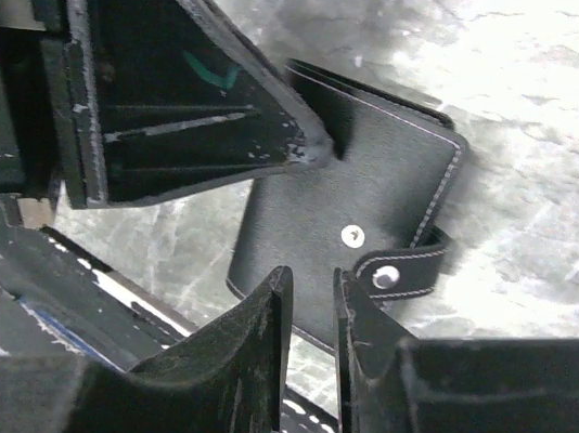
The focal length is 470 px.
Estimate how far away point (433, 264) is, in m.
0.179
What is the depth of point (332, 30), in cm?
18.7
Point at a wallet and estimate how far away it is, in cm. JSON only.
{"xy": [339, 217], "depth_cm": 18.7}
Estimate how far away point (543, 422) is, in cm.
3.0
